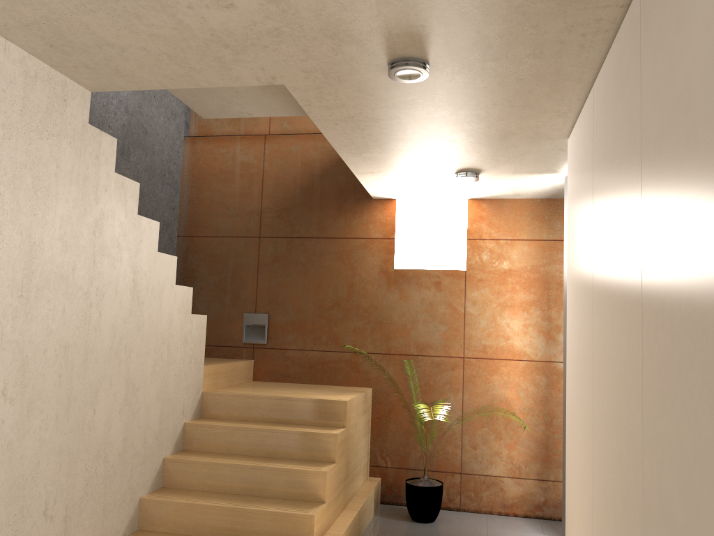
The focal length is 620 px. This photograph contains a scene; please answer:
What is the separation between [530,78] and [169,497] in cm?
301

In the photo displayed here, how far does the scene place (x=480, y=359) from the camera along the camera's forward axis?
197 inches

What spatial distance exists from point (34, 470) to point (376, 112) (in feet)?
7.65

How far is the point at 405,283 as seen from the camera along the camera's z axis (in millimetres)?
5186

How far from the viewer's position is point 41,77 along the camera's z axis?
107 inches

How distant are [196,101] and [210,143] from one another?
5.61 ft

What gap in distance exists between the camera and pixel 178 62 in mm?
2676

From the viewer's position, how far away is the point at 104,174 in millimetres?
3190

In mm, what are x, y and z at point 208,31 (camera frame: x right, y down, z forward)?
(-572, -910, 2377)

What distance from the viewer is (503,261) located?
5.05m

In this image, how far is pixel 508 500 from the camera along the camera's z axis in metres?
4.85

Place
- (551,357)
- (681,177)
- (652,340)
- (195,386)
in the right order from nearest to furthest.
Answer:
(681,177)
(652,340)
(195,386)
(551,357)

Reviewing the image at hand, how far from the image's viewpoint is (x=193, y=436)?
13.4ft

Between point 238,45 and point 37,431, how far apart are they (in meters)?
1.89

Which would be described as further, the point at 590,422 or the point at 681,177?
the point at 590,422

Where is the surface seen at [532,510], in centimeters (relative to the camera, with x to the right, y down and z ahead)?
(136, 189, 481)

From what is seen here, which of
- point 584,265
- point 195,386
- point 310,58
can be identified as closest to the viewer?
point 310,58

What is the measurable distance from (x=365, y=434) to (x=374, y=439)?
0.25m

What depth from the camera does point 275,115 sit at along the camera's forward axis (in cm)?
419

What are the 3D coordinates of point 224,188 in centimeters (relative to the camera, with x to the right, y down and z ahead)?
(-119, -72, 559)

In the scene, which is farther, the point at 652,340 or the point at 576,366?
the point at 576,366

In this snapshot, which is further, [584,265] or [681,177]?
[584,265]

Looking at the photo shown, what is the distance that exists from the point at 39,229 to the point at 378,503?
343 centimetres
